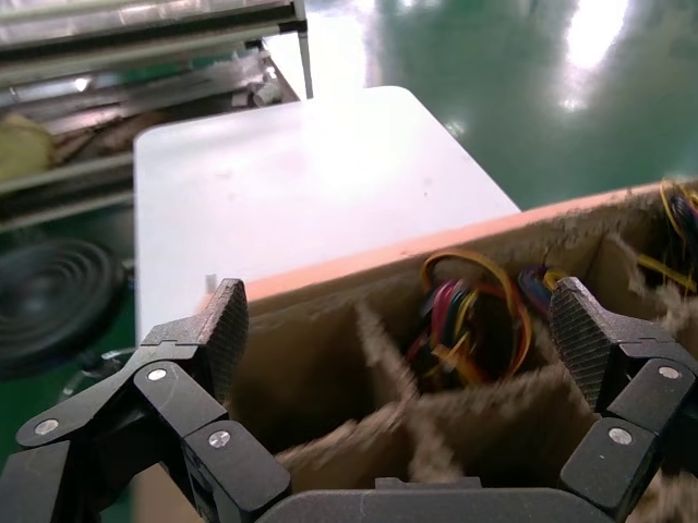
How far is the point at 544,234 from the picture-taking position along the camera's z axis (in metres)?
0.317

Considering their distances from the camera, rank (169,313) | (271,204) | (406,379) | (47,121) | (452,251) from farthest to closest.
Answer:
(47,121)
(271,204)
(169,313)
(452,251)
(406,379)

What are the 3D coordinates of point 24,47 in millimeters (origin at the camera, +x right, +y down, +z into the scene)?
(-720, -476, 1079)

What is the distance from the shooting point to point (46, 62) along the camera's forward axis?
3.614 ft

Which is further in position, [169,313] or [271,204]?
[271,204]

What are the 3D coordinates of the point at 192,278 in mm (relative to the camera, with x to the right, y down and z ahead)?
(-217, 24, 670)

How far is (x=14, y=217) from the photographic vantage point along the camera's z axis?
128.6cm

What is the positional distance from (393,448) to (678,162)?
2.336m

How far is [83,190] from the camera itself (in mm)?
1341

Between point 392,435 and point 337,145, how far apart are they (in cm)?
71.7

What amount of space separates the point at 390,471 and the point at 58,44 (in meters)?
1.242

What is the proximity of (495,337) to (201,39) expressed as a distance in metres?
1.176

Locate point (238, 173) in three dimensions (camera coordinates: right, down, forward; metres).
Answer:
(-0.194, -0.154, 0.846)

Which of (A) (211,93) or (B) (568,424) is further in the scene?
(A) (211,93)

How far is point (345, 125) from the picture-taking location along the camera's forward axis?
94.1 centimetres

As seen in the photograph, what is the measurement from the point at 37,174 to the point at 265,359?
129.5cm

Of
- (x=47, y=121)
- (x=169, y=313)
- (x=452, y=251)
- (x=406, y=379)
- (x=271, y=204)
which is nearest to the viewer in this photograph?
(x=406, y=379)

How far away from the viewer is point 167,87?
181.0 centimetres

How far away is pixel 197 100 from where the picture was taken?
1.742 m

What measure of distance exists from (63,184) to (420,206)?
1.082 meters

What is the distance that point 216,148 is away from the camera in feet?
2.975

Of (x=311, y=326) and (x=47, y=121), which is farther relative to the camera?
(x=47, y=121)

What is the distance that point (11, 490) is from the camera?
7.4 centimetres
